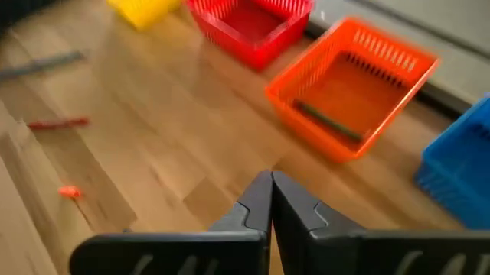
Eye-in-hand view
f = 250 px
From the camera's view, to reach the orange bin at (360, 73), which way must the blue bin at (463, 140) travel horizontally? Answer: left
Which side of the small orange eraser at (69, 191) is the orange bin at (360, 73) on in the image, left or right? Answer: right
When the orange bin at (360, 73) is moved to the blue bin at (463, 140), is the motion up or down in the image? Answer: down
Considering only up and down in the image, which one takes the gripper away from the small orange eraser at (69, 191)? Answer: up
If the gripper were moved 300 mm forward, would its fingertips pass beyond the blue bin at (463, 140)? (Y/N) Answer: Y
